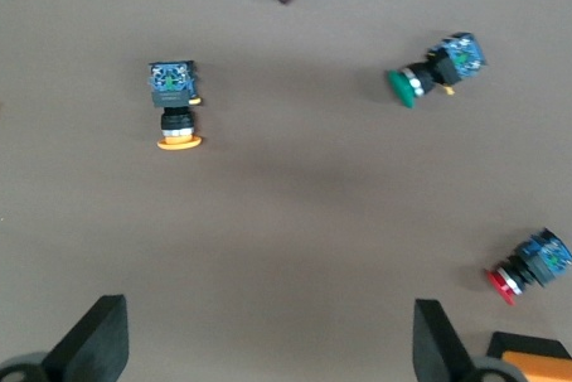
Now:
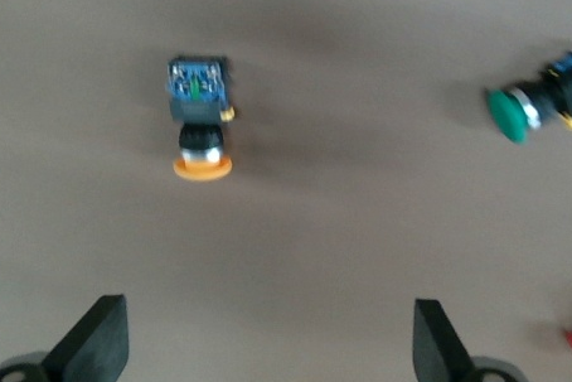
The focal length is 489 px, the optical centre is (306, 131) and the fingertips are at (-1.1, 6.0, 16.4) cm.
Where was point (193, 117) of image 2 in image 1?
[169, 102]
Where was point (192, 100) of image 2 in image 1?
[167, 89]
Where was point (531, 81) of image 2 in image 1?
[419, 62]
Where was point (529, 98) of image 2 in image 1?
[414, 74]
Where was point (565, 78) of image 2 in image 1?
[438, 57]
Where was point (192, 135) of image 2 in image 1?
[169, 118]
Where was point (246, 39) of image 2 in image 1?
[205, 46]
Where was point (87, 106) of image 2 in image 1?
[93, 104]
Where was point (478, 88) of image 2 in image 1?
[380, 72]
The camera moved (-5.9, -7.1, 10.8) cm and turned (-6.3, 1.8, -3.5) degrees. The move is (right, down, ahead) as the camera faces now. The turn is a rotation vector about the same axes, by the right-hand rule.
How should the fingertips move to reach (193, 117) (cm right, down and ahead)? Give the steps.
Match in image 1: (169, 102)
Lens distortion: small
Corrected for the turn = (169, 102) rotated by (6.3, -1.8, 3.5) degrees = (154, 38)
Shift in y = 38 − 117 = -79 px
Pixels from centre = 38 − 131 = -93 px
Depth = (focal length × move down − pixels from centre × move ahead) / shift = (489 × (-7.1) − (-93) × 10.8) / (-79) = (-3471.9 − (-1004.4)) / (-79) = -2467.5 / (-79) = 31.2 cm
Right of the camera = (x − centre x) × depth / focal length = (193 − 306) × 31.2 / 489 = -7.2 cm
Down from the camera = (y − centre y) × depth / focal length = (117 − 131) × 31.2 / 489 = -0.9 cm
Offset = (right, down, depth) − fingertips = (-7.2, -0.9, 31.2) − (-1.1, 6.0, 16.4) = (-6.1, -6.9, 14.8) cm
Between the fingers? no
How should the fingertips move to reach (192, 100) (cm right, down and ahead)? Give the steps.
Match in image 1: (167, 89)
Lens distortion: small
Corrected for the turn = (167, 89) rotated by (6.3, -1.8, 3.5) degrees = (152, 24)
Shift in y = 24 − 100 = -76 px
Pixels from centre = 24 − 131 = -107 px
Depth = (focal length × move down − pixels from centre × move ahead) / shift = (489 × (-7.1) − (-107) × 10.8) / (-76) = (-3471.9 − (-1155.6)) / (-76) = -2316.3 / (-76) = 30.5 cm
Right of the camera = (x − centre x) × depth / focal length = (192 − 306) × 30.5 / 489 = -7.1 cm
Down from the camera = (y − centre y) × depth / focal length = (100 − 131) × 30.5 / 489 = -1.9 cm
Offset = (right, down, depth) − fingertips = (-7.1, -1.9, 30.5) − (-1.1, 6.0, 16.4) = (-6.0, -7.9, 14.1) cm
Between the fingers? no
